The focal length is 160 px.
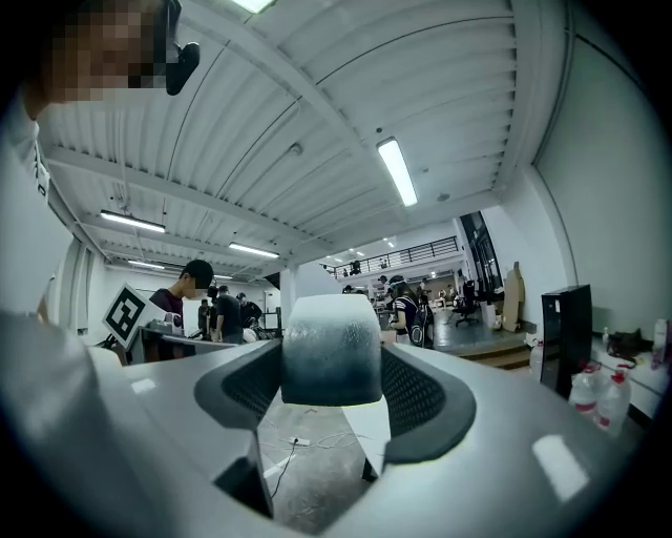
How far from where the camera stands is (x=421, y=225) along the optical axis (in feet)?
9.689

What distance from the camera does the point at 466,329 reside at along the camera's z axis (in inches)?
118.21

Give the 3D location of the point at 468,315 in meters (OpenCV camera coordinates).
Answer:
(3.865, 1.434, 3.543)

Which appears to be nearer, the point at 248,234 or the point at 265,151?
the point at 265,151

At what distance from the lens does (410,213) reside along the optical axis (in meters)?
2.990

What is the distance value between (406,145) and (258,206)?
2.278 meters

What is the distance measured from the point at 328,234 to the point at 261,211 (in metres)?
1.629

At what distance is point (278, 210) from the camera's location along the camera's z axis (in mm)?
2554

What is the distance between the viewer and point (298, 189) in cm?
212.4

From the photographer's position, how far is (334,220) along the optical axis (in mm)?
3051

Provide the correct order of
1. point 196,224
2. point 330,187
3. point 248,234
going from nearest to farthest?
point 330,187 < point 196,224 < point 248,234

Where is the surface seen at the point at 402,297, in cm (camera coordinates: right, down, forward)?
(80.4, 37.4, 169.1)

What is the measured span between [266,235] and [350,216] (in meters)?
1.896

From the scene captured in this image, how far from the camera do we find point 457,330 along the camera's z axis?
125.06 inches

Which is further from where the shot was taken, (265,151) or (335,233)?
(335,233)

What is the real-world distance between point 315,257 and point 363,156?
3.193 m

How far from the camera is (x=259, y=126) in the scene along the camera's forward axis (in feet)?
3.763

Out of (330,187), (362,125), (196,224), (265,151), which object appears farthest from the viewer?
(196,224)

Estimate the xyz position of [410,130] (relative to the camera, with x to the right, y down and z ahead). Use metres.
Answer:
(0.830, -1.424, 1.282)

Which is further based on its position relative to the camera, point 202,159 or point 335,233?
point 335,233

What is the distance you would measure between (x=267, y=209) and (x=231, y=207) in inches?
22.74

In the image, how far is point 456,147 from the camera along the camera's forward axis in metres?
1.396

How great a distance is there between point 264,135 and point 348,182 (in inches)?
48.59
